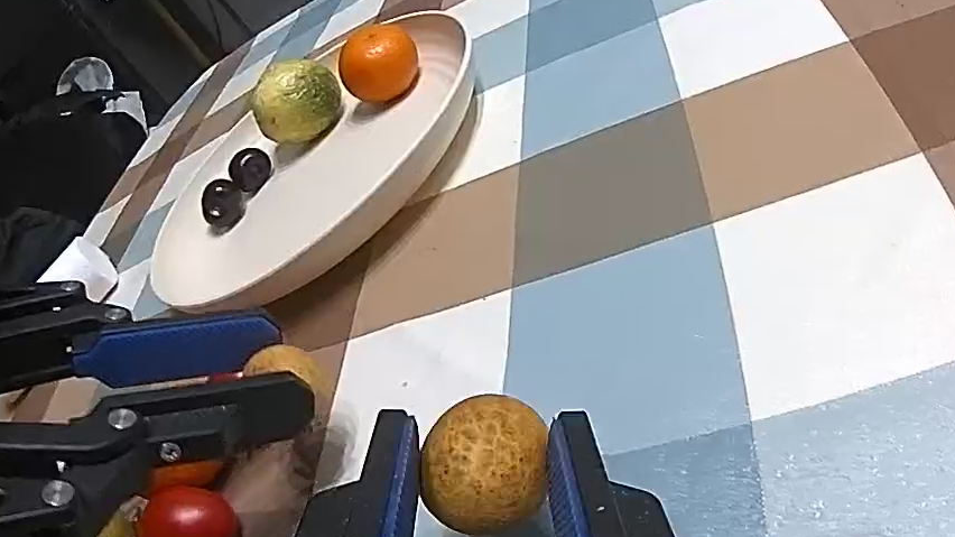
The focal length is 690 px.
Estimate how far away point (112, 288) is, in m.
0.453
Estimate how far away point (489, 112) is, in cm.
32.7
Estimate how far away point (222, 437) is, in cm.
16.7
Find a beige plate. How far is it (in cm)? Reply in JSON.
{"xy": [337, 184], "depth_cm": 35.6}
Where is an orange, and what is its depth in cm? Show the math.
Pixel: (376, 62)
Endpoints: (337, 63), (418, 63)
Size in pixels = 418 − 337 = 81 px
Actual size ≈ 4.6 cm
Depth = focal length × actual size / size in pixels = 690 × 4.6 / 81 = 39.2 cm
